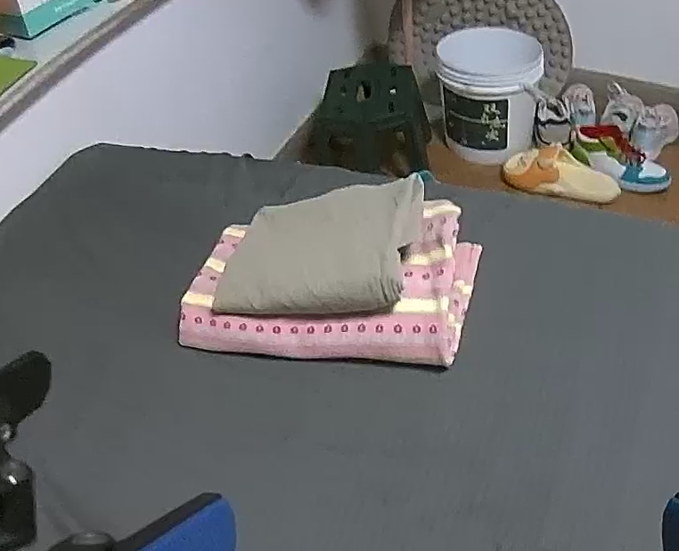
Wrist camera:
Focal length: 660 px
In the actual world, the grey bed near [528, 438] is how far from the olive garment near [323, 251]?

23.9 cm.

Along the viewing direction, how far away is the olive garment near [323, 251]?

59.1 cm.

farther from camera: the pink patterned towel near [332, 331] than pixel [169, 59]?

No.

Looking at this photo, what's the depth of the grey bed near [528, 438]?

51.4 cm.

Is pixel [367, 83] more distant from the camera than 100 cm?

Yes.

How much distance separates the camera from pixel [485, 305]?

61.9 cm.

How much more distant than pixel [126, 187] is pixel [500, 72]?

53.1 cm.

Estimate how far from the lens pixel [309, 294] is.

57.1 cm.

